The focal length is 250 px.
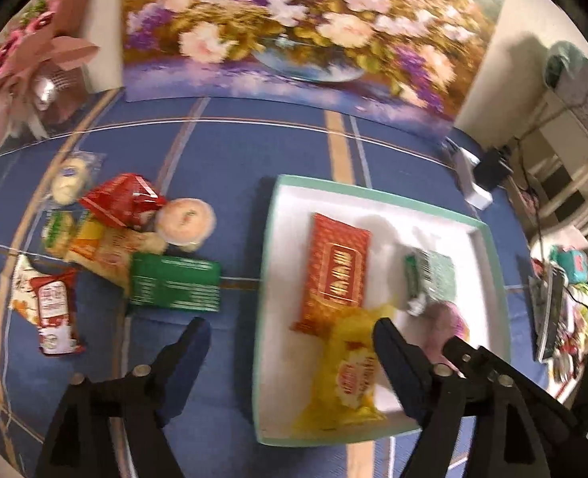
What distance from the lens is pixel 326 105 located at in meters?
0.356

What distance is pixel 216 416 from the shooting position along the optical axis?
0.151 metres

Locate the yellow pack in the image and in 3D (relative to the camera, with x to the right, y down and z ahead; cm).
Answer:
(351, 377), at (3.8, 8.9, 13.7)

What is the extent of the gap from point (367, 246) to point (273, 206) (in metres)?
0.101

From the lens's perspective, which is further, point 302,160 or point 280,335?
point 302,160

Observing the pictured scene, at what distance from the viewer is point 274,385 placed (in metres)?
0.171

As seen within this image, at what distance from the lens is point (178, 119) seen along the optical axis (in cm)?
30.1

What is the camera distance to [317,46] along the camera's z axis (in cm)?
27.7

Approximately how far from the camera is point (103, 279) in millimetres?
183

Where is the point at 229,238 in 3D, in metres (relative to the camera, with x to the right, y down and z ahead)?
(-0.061, -0.001, 0.227)

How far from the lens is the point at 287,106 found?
34.9cm

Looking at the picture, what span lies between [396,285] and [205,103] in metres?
0.370

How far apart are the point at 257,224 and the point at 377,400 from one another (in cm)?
20.4

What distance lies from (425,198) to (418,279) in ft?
0.494

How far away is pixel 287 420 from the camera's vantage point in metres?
0.157

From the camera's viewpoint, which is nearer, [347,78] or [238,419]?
[238,419]

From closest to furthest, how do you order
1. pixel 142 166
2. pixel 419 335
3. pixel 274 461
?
pixel 274 461, pixel 419 335, pixel 142 166

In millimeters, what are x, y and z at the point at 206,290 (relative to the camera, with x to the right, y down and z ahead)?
(-68, 39, 178)
